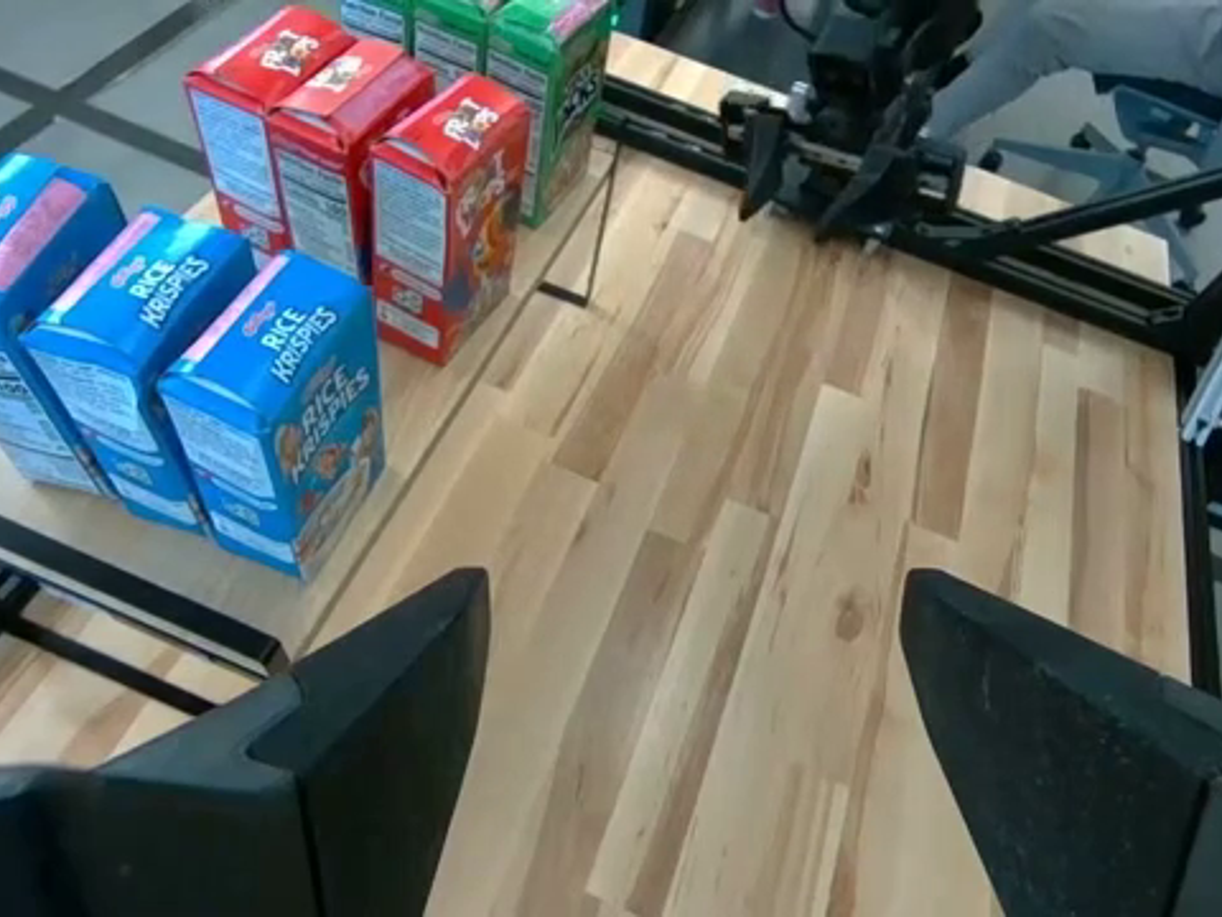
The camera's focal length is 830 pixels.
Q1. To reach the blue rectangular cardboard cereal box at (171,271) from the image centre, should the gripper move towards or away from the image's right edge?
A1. away from

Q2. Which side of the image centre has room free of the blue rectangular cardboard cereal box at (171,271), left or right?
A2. right

